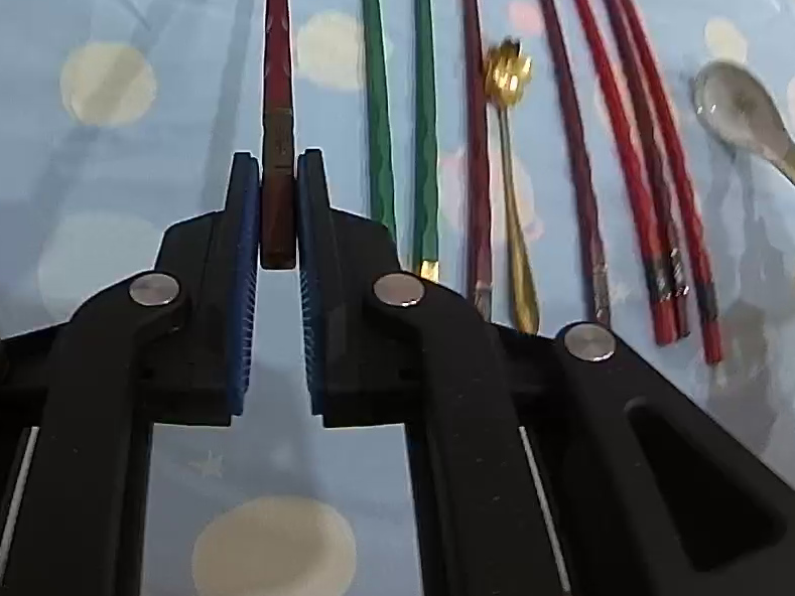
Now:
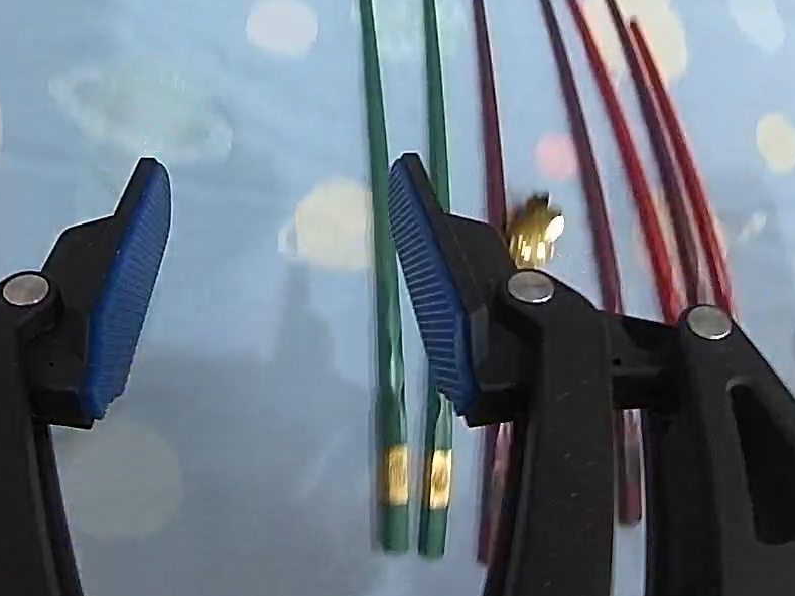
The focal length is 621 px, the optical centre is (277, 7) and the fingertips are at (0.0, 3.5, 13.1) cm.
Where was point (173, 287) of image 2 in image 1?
[180, 90]
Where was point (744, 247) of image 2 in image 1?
[694, 125]
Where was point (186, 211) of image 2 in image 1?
[195, 26]
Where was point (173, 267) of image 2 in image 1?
[182, 75]
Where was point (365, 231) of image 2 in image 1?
[357, 56]
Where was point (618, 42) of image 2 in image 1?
out of view
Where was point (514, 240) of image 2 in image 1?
[490, 74]
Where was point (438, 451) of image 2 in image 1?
[426, 264]
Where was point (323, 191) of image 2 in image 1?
[321, 21]
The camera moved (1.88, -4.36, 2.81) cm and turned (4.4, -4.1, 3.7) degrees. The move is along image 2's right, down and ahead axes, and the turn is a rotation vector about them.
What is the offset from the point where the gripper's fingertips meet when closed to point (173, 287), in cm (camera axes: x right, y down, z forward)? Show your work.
Same point in image 1: (180, 90)
Lens distortion: too large to triangulate
Estimated depth ≈ 19.0 cm
Right of the camera ≈ -3.5 cm
Down from the camera ≈ 9.3 cm
From the fingertips = (right, down, depth) − fingertips = (-3.5, 9.3, 19.0) − (0.0, 3.5, 13.1) = (-3.5, 5.8, 5.9) cm
Would closing now pinch that exact spot? no
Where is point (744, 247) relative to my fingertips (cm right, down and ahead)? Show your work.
Same point in image 1: (694, 125)
Lens distortion: too large to triangulate
Estimated depth ≈ 20.1 cm
Right of the camera ≈ 20.6 cm
Down from the camera ≈ 10.6 cm
From the fingertips = (right, down, depth) − fingertips = (20.6, 10.6, 20.1) − (0.0, 3.5, 13.1) = (20.6, 7.1, 7.0) cm
Would closing now pinch that exact spot? no
